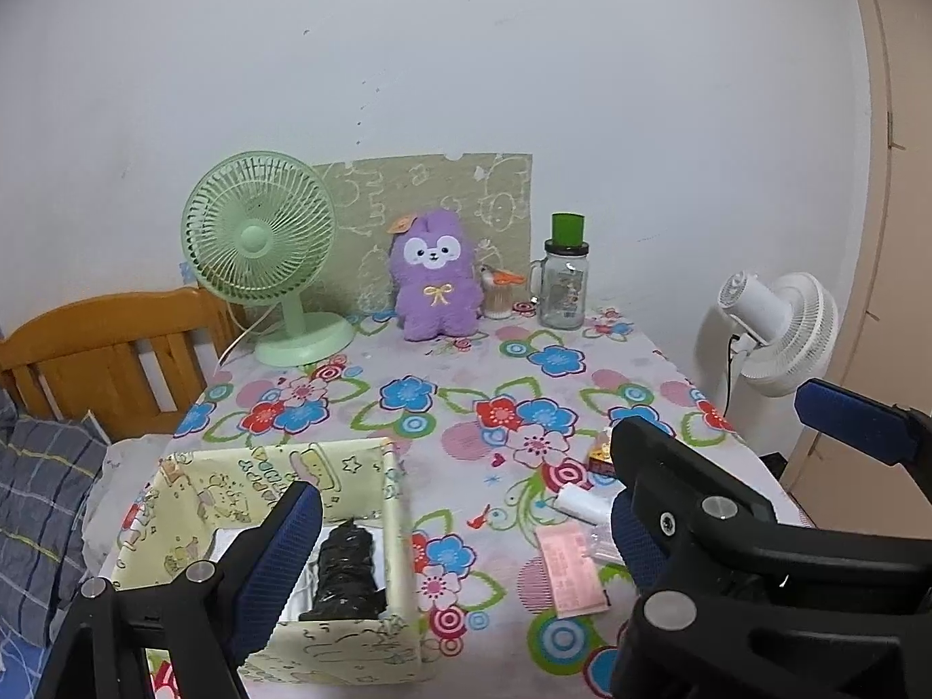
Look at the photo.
The camera sees the green desk fan seen at x=257, y=225 at a depth of 0.457 m.
In camera coordinates, the white fan seen at x=789, y=320 has a depth of 0.671 m.
The purple plush toy measures 0.125 m across.
In this photo, of the pale yellow fabric storage box and the purple plush toy, the more distant one is the purple plush toy.
